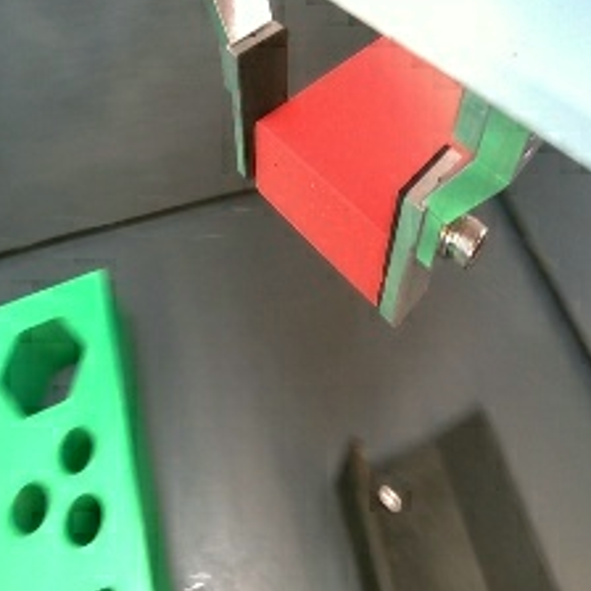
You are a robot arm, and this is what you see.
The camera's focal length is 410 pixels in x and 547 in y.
Q: How far off is the spot at pixel [523, 204] from whoever took this picture?
A: The depth is 0.381 metres.
Q: The spot at pixel [439, 515]: more than 0.2 metres from the lens or not? (yes/no)
A: yes
Q: Please report the distance between the lens and the spot at pixel [9, 404].
A: 0.253 metres or so.
Q: I want to know how far the spot at pixel [558, 505] is from the camera.
A: Approximately 0.290 metres.
Q: How far away from the viewer does the spot at pixel [77, 436] sit?
A: Roughly 0.254 metres from the viewpoint.
Q: How far off is the spot at pixel [77, 436] from the spot at pixel [550, 362]?
A: ~0.353 metres
Q: How far would I have to move to get from the spot at pixel [523, 204] to the spot at pixel [558, 505] in a straight line?
A: Just about 0.200 metres.
